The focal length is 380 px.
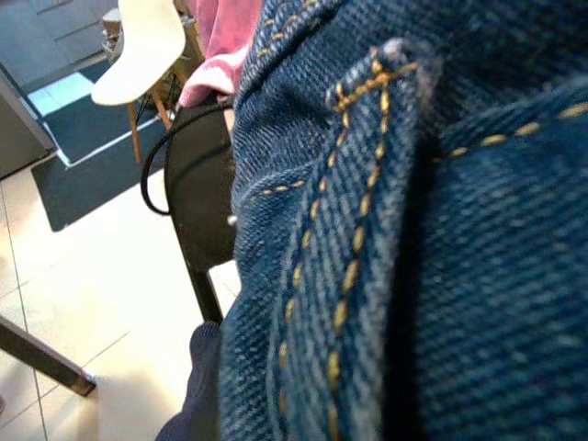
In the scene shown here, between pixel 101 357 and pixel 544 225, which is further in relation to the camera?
pixel 101 357

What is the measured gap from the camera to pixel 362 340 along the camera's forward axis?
0.07m

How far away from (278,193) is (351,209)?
0.02 meters

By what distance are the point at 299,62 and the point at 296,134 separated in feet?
0.05

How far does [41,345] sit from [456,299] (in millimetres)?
1090

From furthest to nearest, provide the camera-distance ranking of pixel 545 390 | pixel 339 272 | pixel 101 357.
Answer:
1. pixel 101 357
2. pixel 339 272
3. pixel 545 390

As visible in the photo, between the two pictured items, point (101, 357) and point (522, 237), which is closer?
point (522, 237)

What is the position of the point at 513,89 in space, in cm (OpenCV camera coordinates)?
(3.7, -2.2, 6.4)

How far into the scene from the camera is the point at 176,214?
356mm

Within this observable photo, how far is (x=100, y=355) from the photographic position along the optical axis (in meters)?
1.12

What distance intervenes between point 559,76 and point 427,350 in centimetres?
5.0

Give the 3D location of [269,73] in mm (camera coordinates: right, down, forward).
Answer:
(-6, -34, 88)

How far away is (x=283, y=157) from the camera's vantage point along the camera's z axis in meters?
0.09

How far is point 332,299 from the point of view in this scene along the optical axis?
73 mm

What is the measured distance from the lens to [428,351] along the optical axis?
6.3 cm

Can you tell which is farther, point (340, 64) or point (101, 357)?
point (101, 357)

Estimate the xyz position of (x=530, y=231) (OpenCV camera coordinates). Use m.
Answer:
(0.038, 0.002, 0.060)

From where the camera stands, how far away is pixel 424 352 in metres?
0.06

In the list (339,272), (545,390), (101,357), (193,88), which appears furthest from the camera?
(101,357)

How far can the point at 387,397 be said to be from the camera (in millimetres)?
66

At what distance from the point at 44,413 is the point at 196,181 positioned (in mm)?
1066

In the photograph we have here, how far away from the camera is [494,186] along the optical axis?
0.06m
